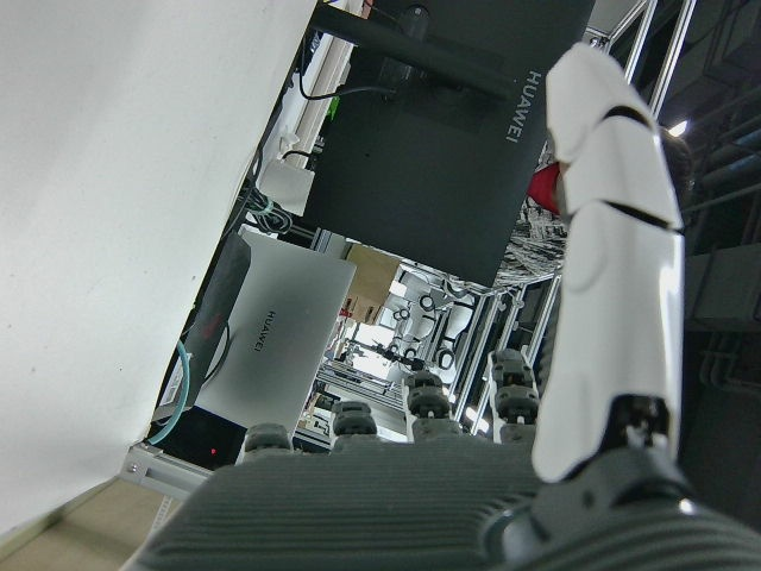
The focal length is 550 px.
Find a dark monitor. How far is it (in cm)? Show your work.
Location: (426, 165)
Edge pixels: (349, 76), (542, 144)
Apparent size = sqrt((542 - 349)^2 + (144 - 76)^2) = 205 px
True size: about 30.8 cm
Distance from the camera = focal length * true size / apparent size = 550 * 30.8 / 205 = 82.6 cm
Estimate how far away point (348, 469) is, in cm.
10.3
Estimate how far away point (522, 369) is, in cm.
21.3
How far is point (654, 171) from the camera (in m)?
0.09
